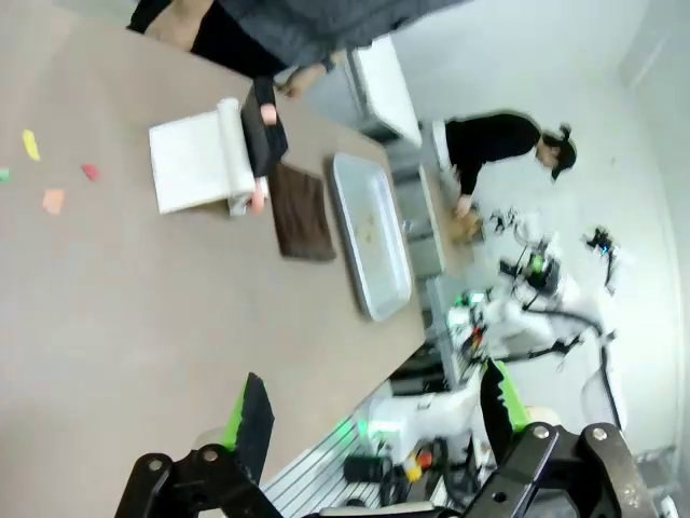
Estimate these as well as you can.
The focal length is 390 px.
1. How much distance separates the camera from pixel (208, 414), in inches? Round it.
Approximately 16 in.
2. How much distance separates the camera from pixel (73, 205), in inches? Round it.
Approximately 12 in.
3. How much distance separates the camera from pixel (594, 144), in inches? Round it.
Approximately 123 in.
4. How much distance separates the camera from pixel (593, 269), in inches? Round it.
Approximately 131 in.
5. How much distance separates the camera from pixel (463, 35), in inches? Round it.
Approximately 103 in.
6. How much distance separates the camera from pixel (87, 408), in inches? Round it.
Approximately 11 in.
